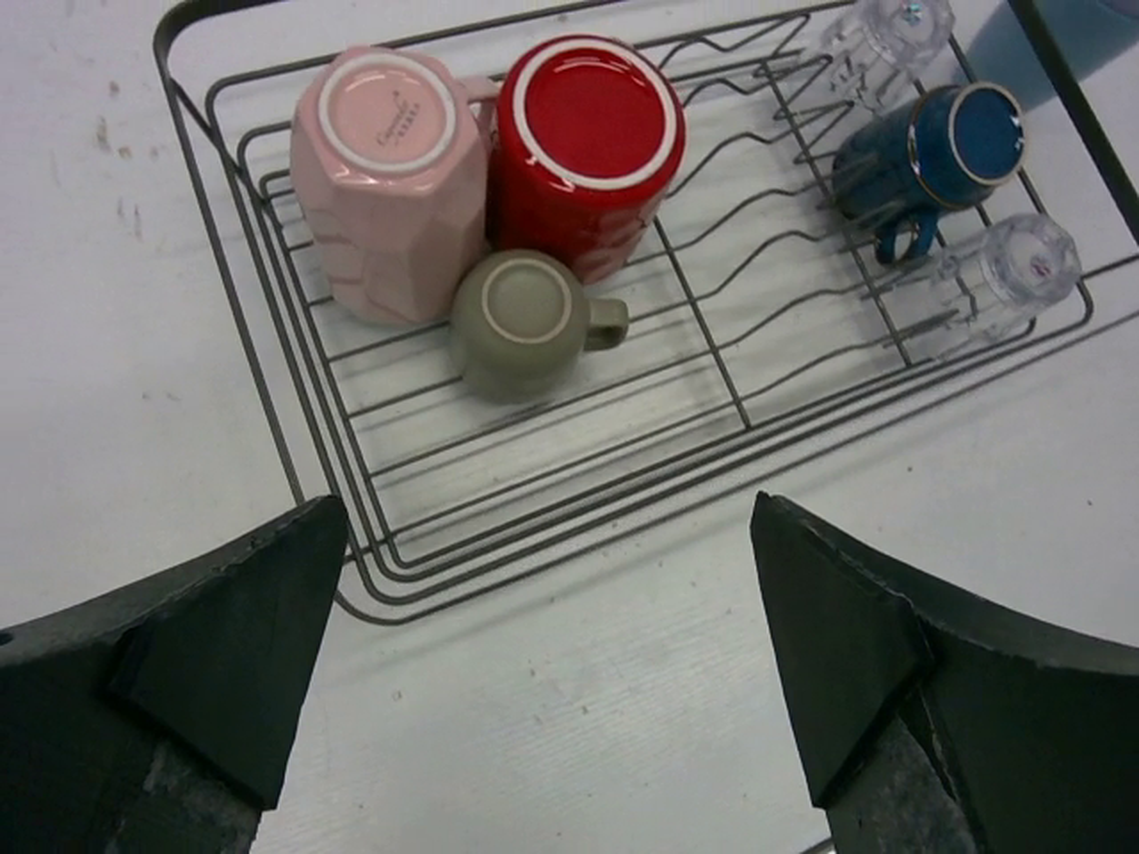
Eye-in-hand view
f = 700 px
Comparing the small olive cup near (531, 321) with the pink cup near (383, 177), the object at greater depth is the small olive cup.
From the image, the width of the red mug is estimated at 7.6 cm.
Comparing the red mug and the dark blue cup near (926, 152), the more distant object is the dark blue cup.
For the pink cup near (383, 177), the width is 7.2 cm.
